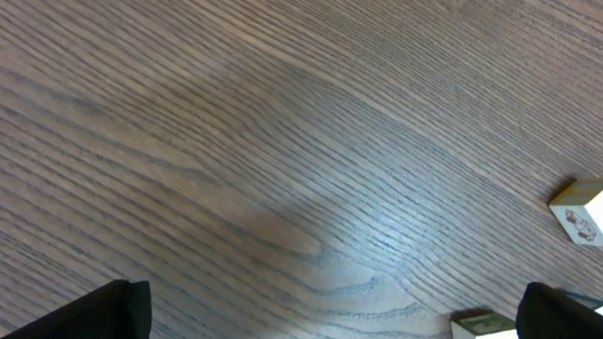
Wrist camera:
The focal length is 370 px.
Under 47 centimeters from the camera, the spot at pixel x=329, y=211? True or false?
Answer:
true
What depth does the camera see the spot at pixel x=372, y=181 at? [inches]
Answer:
approx. 8.9 inches
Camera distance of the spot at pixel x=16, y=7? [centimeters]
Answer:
approx. 22.0 centimeters
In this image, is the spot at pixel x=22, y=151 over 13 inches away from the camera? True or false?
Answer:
false
